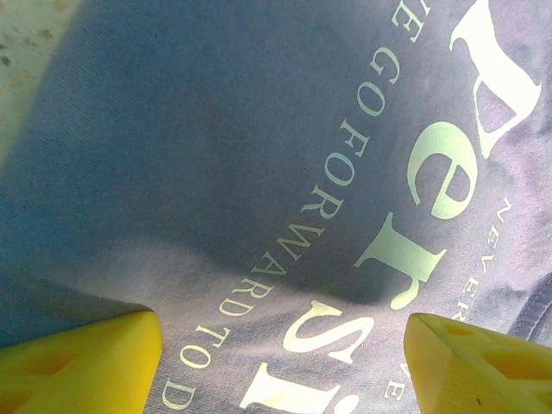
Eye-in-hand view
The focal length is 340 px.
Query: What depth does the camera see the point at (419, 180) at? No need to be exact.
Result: 9 cm
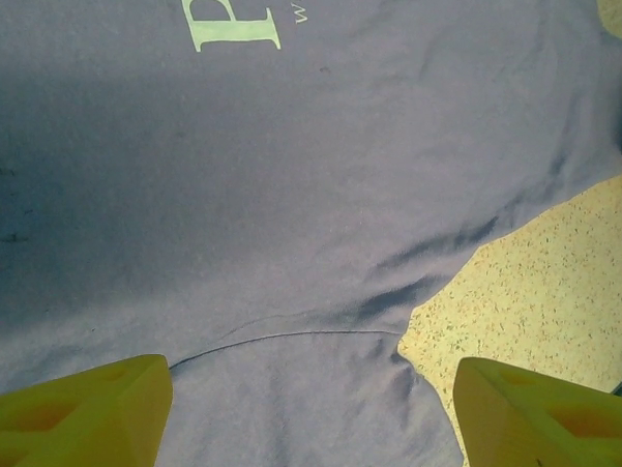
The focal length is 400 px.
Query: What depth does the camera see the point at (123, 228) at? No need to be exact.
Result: 16 cm
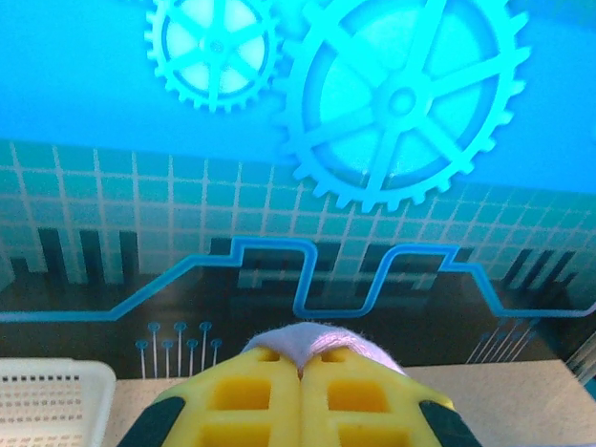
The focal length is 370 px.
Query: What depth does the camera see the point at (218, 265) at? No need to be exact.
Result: 49 cm
